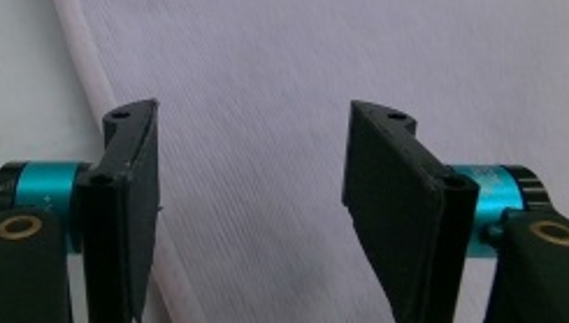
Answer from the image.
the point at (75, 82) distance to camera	5.0 in
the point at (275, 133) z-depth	5.5 in
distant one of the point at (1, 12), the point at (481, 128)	the point at (481, 128)
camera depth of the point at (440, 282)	3.1 in
